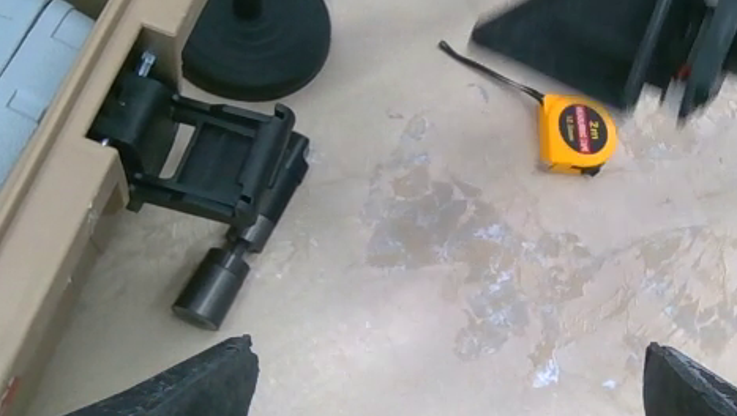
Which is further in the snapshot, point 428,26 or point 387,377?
point 428,26

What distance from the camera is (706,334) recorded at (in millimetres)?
463

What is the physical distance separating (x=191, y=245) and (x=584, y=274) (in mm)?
259

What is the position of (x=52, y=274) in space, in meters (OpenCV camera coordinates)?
(-0.100, 0.022, 0.237)

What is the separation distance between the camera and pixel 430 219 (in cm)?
45.5

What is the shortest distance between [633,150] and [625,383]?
0.181 metres

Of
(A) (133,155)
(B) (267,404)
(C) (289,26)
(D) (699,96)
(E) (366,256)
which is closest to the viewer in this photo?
(D) (699,96)

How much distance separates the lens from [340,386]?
40.8 centimetres

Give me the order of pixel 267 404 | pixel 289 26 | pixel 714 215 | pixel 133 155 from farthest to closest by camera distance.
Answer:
pixel 714 215 > pixel 289 26 > pixel 267 404 > pixel 133 155

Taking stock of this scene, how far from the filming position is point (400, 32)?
1.643ft

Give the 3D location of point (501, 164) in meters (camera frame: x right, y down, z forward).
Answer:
(0.095, -0.031, 0.479)

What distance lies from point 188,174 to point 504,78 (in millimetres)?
278

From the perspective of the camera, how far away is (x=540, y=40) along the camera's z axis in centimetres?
27.1

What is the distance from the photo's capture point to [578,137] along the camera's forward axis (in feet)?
1.559

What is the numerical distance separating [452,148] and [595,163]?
4.10 inches

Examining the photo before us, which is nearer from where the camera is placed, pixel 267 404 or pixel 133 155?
pixel 133 155

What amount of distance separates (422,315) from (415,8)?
0.753ft

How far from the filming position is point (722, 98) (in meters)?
0.541

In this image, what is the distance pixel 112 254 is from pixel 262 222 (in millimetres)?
84

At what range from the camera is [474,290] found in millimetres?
443

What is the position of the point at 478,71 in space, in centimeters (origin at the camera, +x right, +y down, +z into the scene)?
(8.3, -10.1, 50.2)

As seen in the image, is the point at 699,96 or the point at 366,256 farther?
the point at 366,256

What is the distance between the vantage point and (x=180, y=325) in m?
0.406
